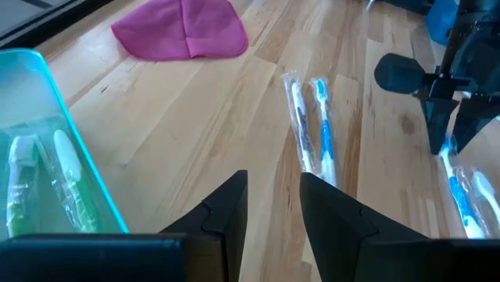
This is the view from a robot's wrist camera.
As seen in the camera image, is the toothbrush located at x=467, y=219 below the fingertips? Yes.
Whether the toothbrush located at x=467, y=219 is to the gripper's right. Yes.
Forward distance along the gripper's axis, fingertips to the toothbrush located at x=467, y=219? 5.0 in.
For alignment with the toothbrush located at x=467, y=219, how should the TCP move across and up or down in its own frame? Right by 8.6 in, then down by 4.4 in.
